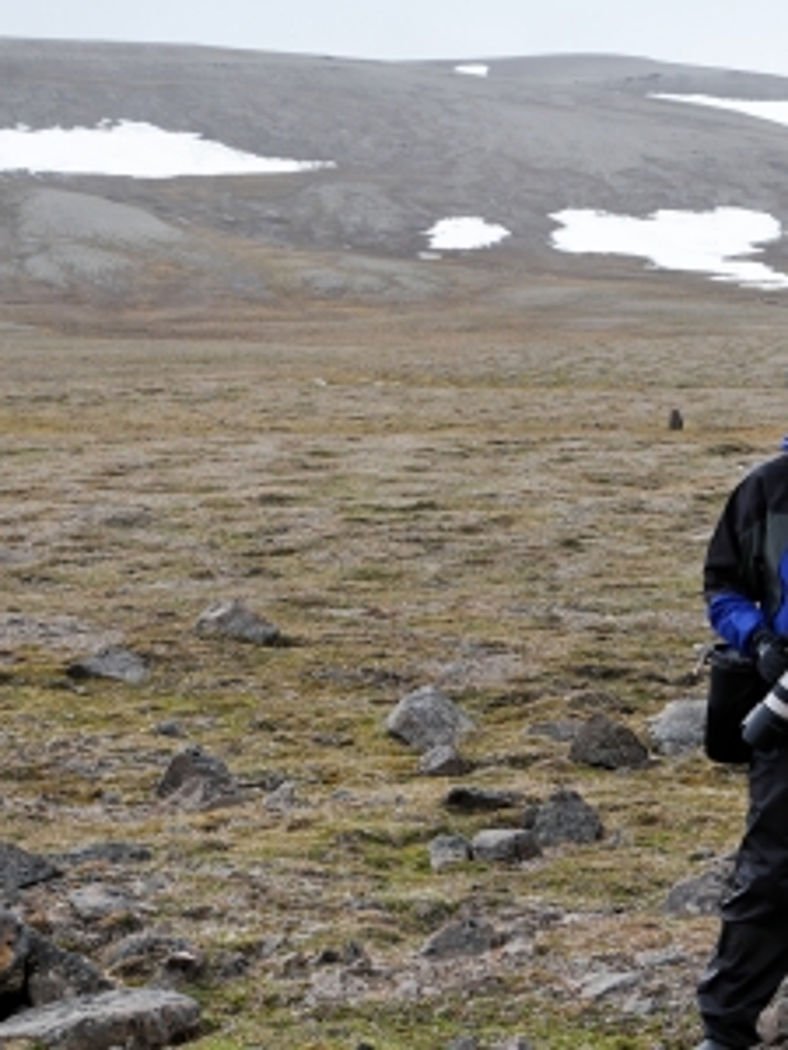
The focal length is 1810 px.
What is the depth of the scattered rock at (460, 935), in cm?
871.9
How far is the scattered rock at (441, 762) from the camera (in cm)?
1314.1
